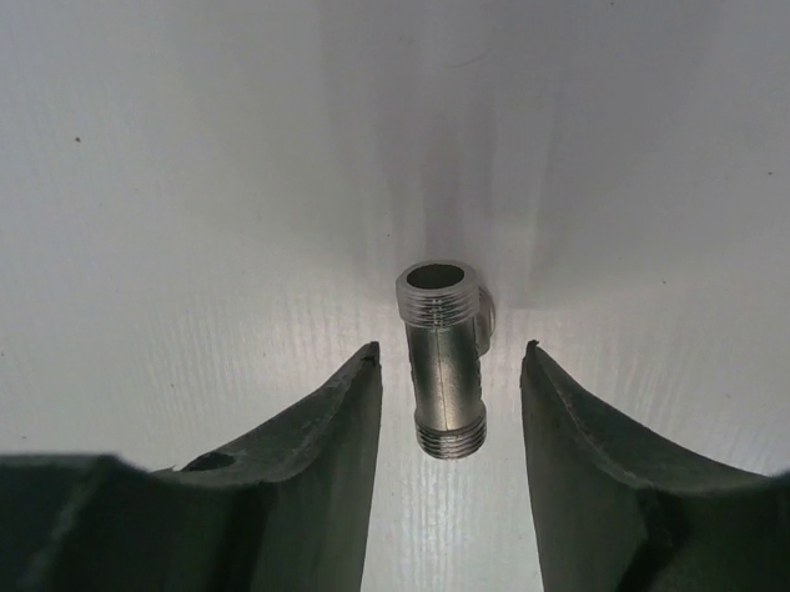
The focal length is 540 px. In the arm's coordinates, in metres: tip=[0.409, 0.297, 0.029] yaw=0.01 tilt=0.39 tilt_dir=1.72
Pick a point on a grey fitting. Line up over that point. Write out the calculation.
Grey fitting: at (441, 295)
Going straight down, the gripper lands at: (453, 353)
Offset right in the image ≈ -0.002 m
Offset up in the image ≈ 0.027 m
Image right, in the arm's axes = (cos(yaw), sin(yaw)) = (cos(0.01), sin(0.01)) = (1.000, 0.010)
Image up, in the arm's axes = (-sin(yaw), cos(yaw)) = (-0.010, 1.000)
Move = offset right * image right + offset up * image up = -0.002 * (1.000, 0.010) + 0.027 * (-0.010, 1.000) = (-0.002, 0.027) m
Target = tip + move = (0.409, 0.297) + (-0.002, 0.027) = (0.407, 0.324) m
Length of the move = sqrt((-0.002)^2 + 0.027^2) = 0.027 m
Lined up before moving (within 0.02 m)? 0.027 >= 0.02, so no
